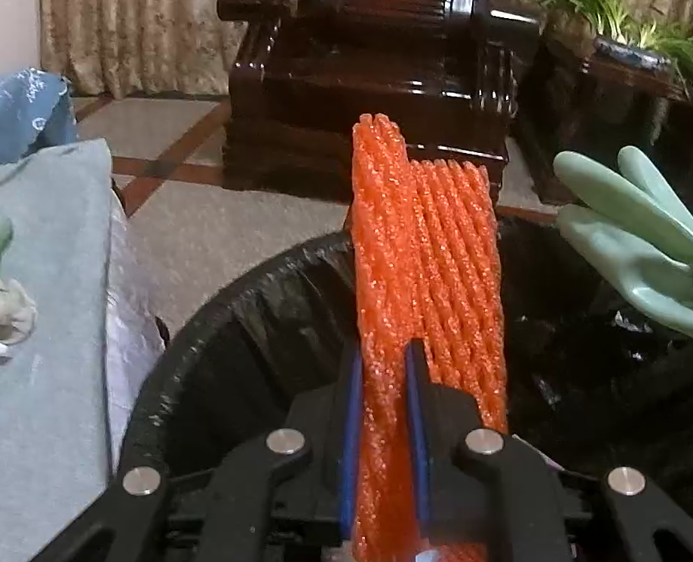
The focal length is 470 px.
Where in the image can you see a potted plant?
(629, 27)

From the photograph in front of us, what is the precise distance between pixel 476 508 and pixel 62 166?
460mm

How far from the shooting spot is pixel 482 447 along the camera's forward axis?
7.6 centimetres

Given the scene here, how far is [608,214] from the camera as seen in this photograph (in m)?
0.160

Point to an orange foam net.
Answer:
[418, 291]

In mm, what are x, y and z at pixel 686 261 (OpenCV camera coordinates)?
(122, -5, 135)

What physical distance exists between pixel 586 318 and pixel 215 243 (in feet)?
3.298

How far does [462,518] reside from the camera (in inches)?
2.62

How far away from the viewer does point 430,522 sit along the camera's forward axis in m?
0.068

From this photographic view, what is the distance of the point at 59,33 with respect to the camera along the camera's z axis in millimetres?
1838

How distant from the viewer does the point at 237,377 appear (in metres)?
0.239

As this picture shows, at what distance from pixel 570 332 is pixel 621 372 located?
4.7 centimetres

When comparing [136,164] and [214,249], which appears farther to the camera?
[136,164]

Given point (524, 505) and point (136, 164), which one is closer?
point (524, 505)

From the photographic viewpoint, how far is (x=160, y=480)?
2.76 inches

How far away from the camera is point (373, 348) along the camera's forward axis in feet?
0.386

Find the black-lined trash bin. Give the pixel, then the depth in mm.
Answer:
(199, 351), 221 mm

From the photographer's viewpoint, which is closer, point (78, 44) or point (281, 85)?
point (281, 85)

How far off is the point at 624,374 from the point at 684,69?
146.3 centimetres

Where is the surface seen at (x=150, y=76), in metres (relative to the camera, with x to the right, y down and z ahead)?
(-0.981, -0.974, 1.971)
